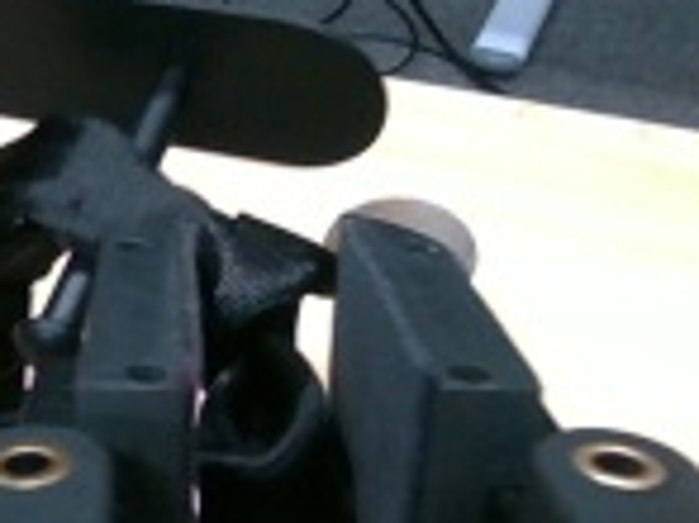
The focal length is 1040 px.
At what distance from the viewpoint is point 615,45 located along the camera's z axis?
1419 millimetres

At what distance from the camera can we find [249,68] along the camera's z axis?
0.399 feet

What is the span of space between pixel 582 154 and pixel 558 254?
48 mm

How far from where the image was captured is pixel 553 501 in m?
0.07

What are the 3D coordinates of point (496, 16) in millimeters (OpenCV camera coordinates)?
(186, -321, 1408)

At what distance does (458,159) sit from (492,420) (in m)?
0.30

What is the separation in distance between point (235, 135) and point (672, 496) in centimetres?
7.2

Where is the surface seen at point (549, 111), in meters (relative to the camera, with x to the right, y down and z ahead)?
(0.070, -0.054, 0.390)

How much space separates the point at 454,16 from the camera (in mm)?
1459

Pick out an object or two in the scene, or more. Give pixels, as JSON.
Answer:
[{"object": "strap", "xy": [54, 187]}]

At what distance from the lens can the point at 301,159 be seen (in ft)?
0.41

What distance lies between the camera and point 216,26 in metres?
0.12

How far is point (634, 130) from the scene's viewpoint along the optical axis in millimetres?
383

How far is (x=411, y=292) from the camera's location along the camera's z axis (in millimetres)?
91
